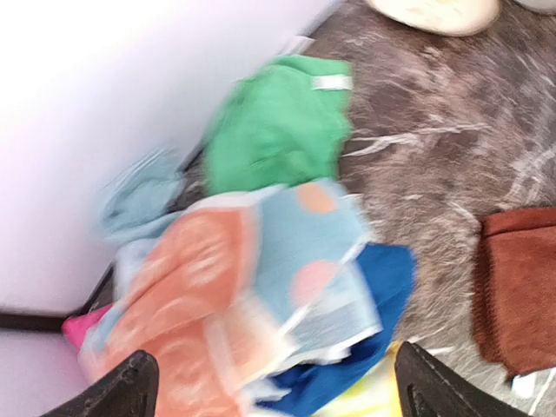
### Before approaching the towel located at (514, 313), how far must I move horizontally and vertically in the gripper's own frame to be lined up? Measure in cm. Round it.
Move 22 centimetres right and 8 centimetres down.

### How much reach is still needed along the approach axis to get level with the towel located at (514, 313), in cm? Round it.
Roughly 8 centimetres ahead of the tips.

